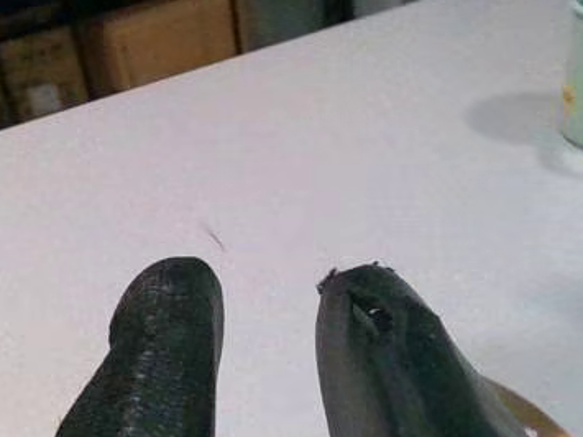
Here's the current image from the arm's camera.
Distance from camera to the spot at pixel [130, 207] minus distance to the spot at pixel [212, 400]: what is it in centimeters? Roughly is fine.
34 centimetres
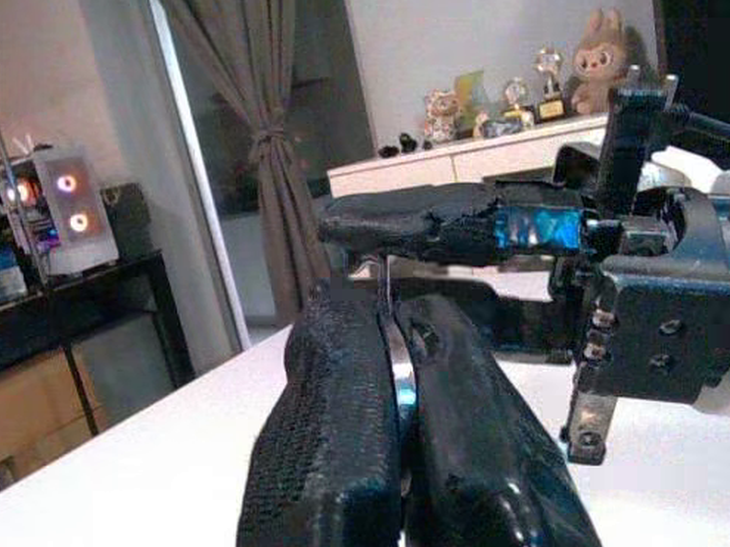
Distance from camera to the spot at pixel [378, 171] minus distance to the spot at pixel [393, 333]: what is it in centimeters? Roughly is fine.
114 centimetres
